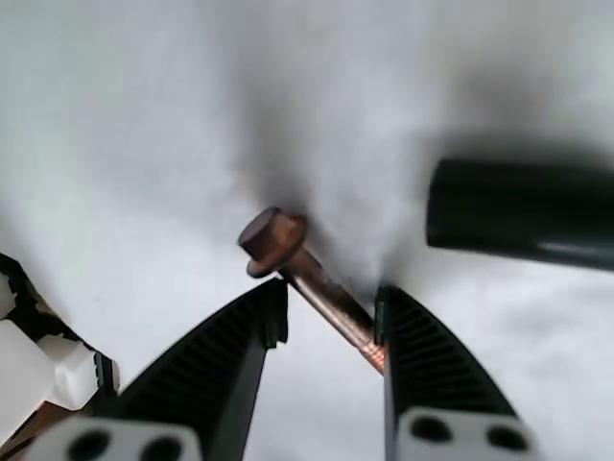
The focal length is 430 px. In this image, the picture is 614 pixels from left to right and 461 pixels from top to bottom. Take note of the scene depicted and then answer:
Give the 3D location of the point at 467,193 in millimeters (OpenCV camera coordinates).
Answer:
(27, -6, 74)

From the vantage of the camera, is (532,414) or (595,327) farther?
(532,414)

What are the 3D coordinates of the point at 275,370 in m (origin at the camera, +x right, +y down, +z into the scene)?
(-0.011, 0.050, 0.155)

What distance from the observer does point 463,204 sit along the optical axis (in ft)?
0.245

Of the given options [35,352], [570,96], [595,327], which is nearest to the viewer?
[570,96]

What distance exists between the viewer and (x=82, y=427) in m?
0.074

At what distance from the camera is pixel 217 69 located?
94 millimetres

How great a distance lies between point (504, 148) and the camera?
0.259 ft

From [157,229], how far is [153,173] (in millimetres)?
21

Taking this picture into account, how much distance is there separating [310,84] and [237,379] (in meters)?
0.063

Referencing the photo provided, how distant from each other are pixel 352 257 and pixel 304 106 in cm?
4.0

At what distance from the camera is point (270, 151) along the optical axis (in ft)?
0.331

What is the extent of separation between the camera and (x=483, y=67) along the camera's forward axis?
7.3cm

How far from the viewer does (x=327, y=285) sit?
0.115 m

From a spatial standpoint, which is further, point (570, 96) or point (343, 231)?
point (343, 231)

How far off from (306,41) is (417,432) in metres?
0.073

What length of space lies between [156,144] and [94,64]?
0.078 feet

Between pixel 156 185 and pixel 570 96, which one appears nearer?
pixel 570 96

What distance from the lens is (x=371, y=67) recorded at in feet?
0.264

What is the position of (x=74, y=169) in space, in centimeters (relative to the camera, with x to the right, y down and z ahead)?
(-7.3, -1.9, 13.6)

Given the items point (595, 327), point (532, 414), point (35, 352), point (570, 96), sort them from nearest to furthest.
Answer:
point (570, 96) < point (595, 327) < point (532, 414) < point (35, 352)

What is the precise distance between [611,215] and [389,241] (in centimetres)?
4.5

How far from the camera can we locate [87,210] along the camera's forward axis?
14.7cm
